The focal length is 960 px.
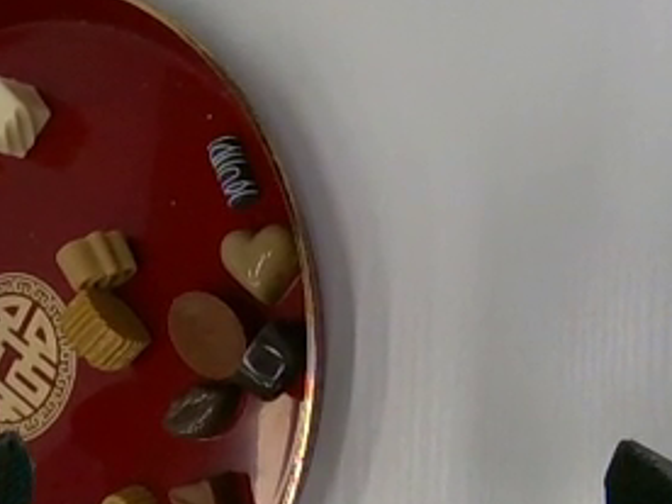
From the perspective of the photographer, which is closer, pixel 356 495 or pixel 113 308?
pixel 356 495

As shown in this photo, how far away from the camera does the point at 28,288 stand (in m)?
0.388

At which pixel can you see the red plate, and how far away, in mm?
(122, 159), 376 mm

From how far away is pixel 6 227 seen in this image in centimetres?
39.8

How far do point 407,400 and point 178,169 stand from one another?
0.410 ft

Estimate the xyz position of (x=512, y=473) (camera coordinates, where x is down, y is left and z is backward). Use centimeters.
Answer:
(7.1, -5.6, -30.1)

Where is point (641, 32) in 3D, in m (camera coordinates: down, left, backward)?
(-0.068, -0.095, -0.303)

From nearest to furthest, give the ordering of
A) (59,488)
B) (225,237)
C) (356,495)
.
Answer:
(356,495) → (225,237) → (59,488)

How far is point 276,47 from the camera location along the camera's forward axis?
0.358 meters

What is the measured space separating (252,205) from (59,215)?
9.0 centimetres

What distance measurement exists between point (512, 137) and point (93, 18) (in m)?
0.177

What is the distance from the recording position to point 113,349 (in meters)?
0.341

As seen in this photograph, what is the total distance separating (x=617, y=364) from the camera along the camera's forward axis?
0.292 meters

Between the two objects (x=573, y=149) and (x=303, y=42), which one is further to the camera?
(x=303, y=42)

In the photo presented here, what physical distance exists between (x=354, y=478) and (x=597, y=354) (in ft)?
0.303

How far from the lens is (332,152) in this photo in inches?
13.49

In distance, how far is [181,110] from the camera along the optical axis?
367mm

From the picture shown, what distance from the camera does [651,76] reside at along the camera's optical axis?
300 millimetres
